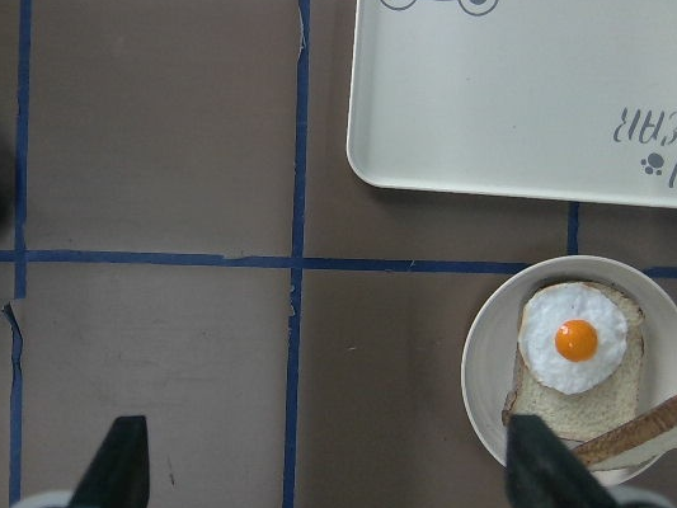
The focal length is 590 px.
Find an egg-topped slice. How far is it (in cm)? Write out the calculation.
Pixel: (573, 328)
Endpoints: (529, 302), (613, 372)
Apparent size = sqrt((613 - 529)**2 + (372 - 302)**2) = 109 px
Physical size ~ 9.2 cm
Distance = focal length * physical size / apparent size = 590 * 9.2 / 109 = 49.8 cm
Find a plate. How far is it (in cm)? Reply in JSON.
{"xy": [489, 356], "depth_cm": 50.7}
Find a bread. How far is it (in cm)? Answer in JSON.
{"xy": [582, 417], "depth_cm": 49.7}
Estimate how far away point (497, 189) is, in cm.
50.6
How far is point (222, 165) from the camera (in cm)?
51.0
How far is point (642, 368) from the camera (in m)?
0.510
